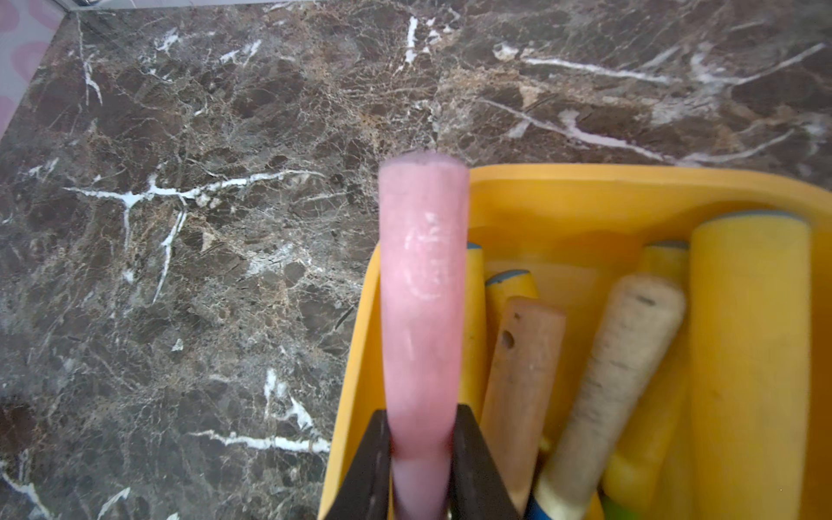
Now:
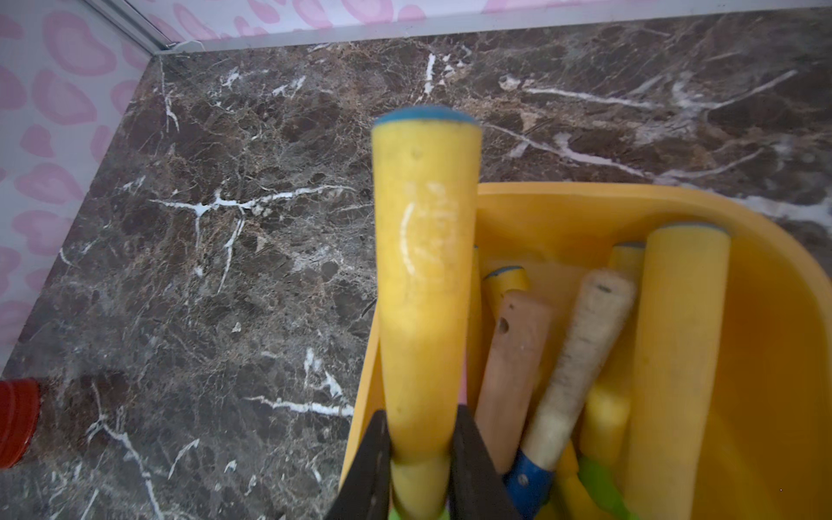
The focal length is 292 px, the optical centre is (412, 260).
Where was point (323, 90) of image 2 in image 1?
[283, 57]
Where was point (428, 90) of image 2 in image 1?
[410, 58]
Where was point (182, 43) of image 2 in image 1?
[107, 0]
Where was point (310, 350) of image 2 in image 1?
[271, 371]
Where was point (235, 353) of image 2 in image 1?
[176, 378]
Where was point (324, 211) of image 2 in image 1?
[287, 201]
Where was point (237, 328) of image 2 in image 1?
[178, 346]
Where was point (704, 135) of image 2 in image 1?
[729, 114]
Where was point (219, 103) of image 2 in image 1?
[153, 70]
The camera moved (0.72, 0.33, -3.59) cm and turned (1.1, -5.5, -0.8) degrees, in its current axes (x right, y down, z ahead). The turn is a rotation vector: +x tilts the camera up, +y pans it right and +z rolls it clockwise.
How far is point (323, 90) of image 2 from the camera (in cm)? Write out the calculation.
In image 1: (283, 57)
Lens distortion: small, but non-square pixels can throw off triangulation
Depth by eye ≈ 29.7 cm
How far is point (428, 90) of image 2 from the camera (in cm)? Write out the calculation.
In image 1: (410, 58)
Lens distortion: small, but non-square pixels can throw off triangulation
Depth by eye ≈ 25.2 cm
